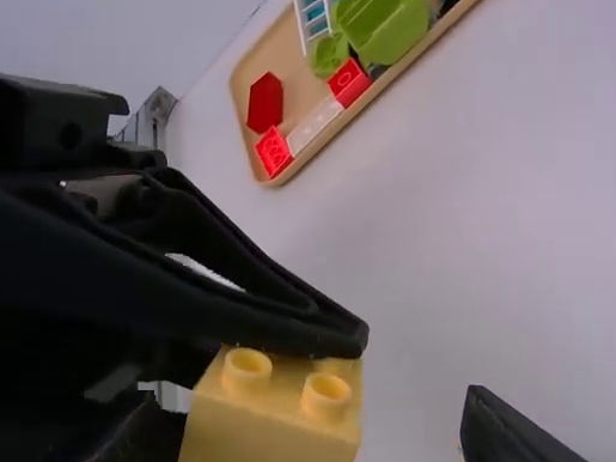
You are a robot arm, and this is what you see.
Between the spot at pixel 487,145 and the yellow block located at 269,443, the lens is nearest to the yellow block located at 269,443.
From the viewpoint of this photo, the spot at pixel 610,117 is 25.6 cm away.
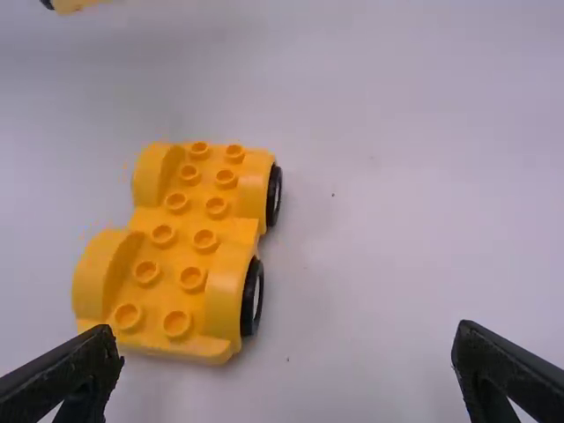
Between the yellow car located at 182,250 and the spot at pixel 511,26, the lens is nearest to the yellow car located at 182,250.
From the viewpoint of this photo, the spot at pixel 244,18 is 29.1 cm away.
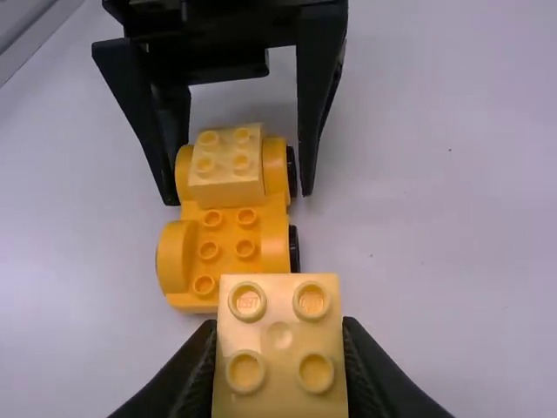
Between the spot at pixel 218,216 and the yellow block located at 279,347, the lens is nearest to the yellow block located at 279,347.
From the viewpoint of this photo, the spot at pixel 44,280 is 17.5 cm away.
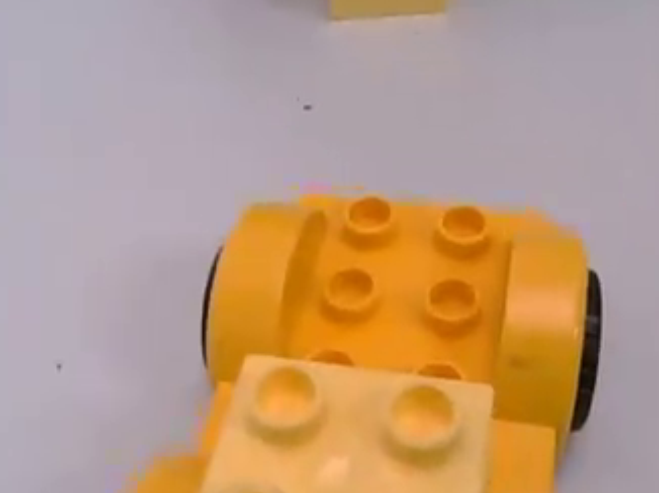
Between the spot at pixel 328,330 and the spot at pixel 625,83, the lens is nearest to the spot at pixel 328,330.
From the viewpoint of this photo, the spot at pixel 494,172 is 17.3 cm away.
